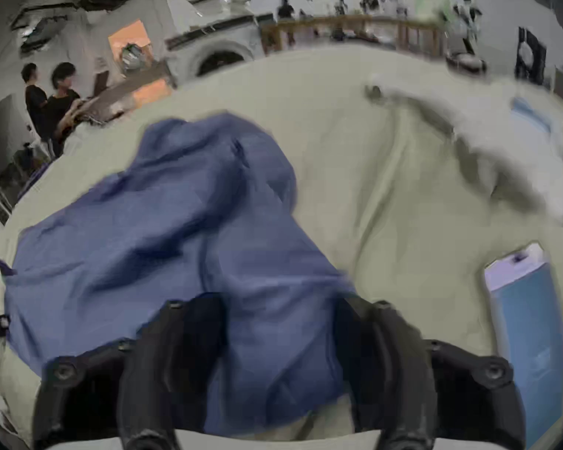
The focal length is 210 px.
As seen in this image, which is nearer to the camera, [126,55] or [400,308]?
[400,308]

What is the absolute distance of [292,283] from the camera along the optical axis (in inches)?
5.72

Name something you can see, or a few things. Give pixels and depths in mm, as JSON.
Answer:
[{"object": "shirt", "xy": [191, 245], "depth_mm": 164}]

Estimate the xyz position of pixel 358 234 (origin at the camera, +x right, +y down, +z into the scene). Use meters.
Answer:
(0.049, 0.007, 0.129)

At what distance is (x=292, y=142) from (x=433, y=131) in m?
0.158

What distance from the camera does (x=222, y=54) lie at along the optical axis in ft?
3.243

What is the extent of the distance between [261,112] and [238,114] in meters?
0.040

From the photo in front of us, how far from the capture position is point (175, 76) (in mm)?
1009

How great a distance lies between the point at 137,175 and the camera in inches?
9.23

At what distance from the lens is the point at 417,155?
0.158 meters

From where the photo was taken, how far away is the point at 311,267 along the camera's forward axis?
15.2 cm

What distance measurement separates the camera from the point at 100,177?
28.4cm

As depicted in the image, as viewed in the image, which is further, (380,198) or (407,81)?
(407,81)

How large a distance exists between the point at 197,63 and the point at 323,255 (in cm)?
144.5

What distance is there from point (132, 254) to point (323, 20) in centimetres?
158.2

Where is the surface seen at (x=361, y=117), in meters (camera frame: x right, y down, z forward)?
(0.095, -0.124, 0.213)

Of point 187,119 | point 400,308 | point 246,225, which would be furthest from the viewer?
point 187,119

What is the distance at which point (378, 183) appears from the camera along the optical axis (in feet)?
0.491
